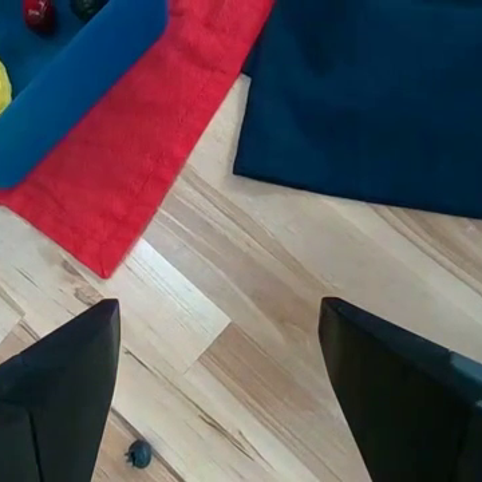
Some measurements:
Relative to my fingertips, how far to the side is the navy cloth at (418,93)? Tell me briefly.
0.122 m to the right to line up with the navy cloth at (418,93).

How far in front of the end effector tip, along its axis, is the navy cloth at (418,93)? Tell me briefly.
Something like 0.164 m.

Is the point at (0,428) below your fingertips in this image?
Yes.

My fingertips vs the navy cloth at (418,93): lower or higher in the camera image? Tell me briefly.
The fingertips are lower in the camera image.

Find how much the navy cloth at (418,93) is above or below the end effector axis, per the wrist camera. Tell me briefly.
It's 0.049 m up.

